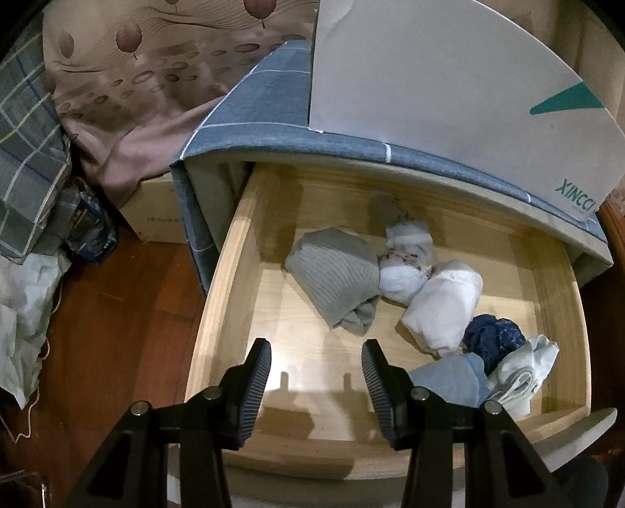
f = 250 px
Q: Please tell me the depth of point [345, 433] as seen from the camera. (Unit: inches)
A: 7.0
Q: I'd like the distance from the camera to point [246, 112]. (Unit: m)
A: 0.161
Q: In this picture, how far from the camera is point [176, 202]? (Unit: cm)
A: 48.1
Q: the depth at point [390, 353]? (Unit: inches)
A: 8.5
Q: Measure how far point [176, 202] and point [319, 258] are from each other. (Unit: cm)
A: 41.0
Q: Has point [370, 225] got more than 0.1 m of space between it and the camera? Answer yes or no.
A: Yes.
